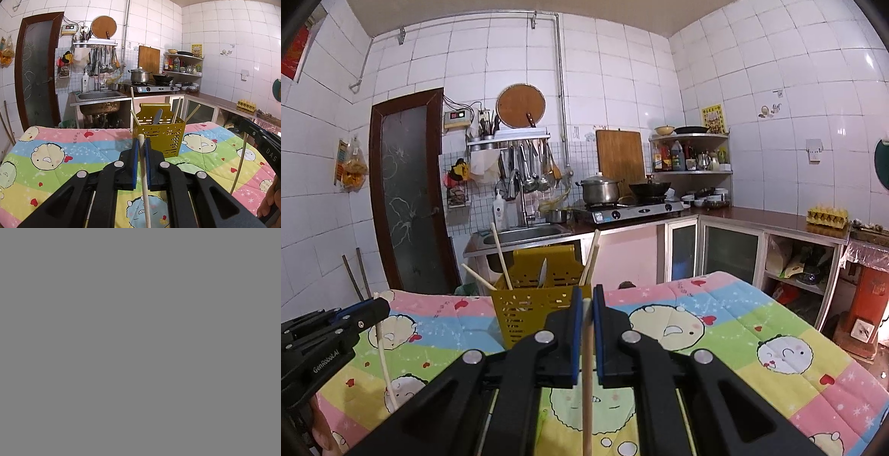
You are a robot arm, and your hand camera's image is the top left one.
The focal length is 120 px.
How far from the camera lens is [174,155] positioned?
38.5 cm

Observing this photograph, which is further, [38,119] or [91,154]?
[38,119]

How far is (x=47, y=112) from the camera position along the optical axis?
124.3 centimetres

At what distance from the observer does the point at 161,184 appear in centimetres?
6.3

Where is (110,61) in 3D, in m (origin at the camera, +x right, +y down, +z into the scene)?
(-0.403, -0.708, 1.451)

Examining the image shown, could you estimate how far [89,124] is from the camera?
5.123ft

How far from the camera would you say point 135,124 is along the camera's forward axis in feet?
1.12

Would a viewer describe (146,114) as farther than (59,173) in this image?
Yes

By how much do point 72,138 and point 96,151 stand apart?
0.13m

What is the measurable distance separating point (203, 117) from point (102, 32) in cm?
181.8

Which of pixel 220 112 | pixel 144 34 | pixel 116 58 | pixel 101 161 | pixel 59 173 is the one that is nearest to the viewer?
pixel 59 173

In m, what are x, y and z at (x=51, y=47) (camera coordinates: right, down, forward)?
(-1.103, -0.822, 0.996)

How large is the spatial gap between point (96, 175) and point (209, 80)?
2261 mm

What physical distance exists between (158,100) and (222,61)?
136.6cm

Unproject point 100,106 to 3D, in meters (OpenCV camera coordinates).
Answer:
(-0.393, -0.077, 1.127)

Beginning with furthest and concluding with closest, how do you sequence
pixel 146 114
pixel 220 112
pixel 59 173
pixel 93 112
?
pixel 220 112
pixel 93 112
pixel 146 114
pixel 59 173

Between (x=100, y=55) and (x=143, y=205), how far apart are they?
1.55 metres

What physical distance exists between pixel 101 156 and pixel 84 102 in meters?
0.74

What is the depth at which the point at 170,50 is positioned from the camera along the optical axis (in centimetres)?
186.0

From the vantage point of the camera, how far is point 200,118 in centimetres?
155.0

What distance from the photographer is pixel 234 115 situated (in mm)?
1427

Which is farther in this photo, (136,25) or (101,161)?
(136,25)

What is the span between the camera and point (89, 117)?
1534 millimetres
